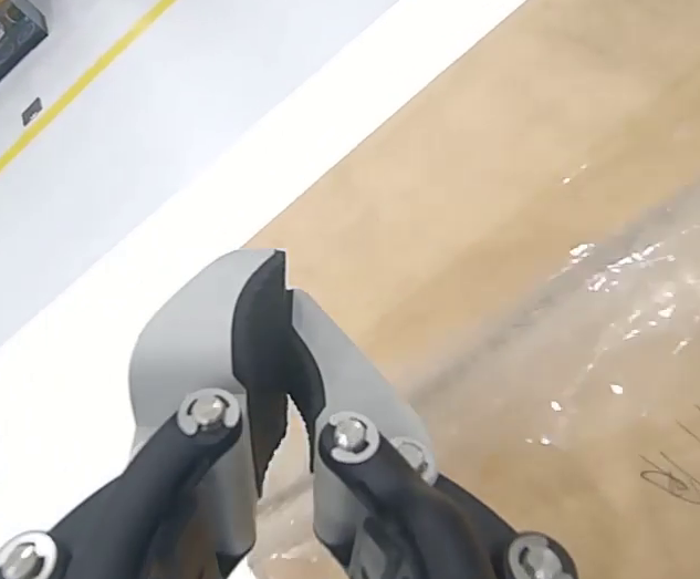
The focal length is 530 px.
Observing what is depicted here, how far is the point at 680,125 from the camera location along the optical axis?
0.20 m

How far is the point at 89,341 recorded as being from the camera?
52.3 centimetres

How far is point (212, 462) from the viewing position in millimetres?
80

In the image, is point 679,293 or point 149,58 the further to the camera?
point 149,58

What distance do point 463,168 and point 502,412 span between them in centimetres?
10.6

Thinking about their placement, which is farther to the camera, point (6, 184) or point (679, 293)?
point (6, 184)

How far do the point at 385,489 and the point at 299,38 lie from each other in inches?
67.44

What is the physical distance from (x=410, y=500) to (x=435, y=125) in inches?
8.13

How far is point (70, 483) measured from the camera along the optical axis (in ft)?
1.50

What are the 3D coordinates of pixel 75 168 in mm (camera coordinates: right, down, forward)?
(-983, -436, 1793)

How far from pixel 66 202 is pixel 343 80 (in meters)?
1.56

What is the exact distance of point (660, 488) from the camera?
0.16 m

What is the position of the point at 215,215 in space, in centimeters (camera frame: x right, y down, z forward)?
(-13.5, -7.4, 52.0)

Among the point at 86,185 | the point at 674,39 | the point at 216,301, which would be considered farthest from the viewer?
the point at 86,185

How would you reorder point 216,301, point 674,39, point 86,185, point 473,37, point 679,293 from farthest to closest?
point 86,185
point 473,37
point 674,39
point 679,293
point 216,301

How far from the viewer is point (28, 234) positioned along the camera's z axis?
175.9cm

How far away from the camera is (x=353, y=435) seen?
87mm

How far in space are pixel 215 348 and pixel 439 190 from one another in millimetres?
164

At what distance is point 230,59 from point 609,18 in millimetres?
1656

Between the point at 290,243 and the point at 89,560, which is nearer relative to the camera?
the point at 89,560

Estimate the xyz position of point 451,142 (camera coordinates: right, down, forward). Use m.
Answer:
(0.045, -0.066, 0.245)

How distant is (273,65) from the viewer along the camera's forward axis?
1579 mm

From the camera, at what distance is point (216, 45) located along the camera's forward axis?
1745 millimetres
